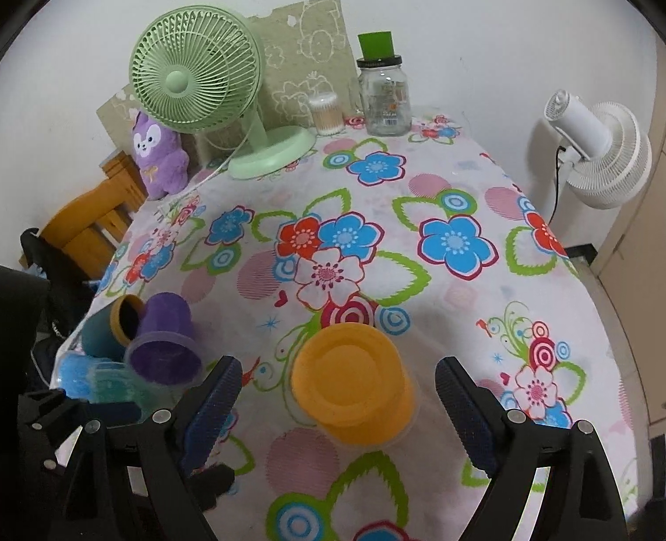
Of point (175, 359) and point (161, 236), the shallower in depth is point (175, 359).
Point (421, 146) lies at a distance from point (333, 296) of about 298 millimeters.
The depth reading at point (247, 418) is 193 millimeters.
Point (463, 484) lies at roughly 125 millimeters from the camera.
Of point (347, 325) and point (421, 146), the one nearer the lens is point (347, 325).
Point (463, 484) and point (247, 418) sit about 176 millimeters from each other.
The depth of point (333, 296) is 249 millimeters.
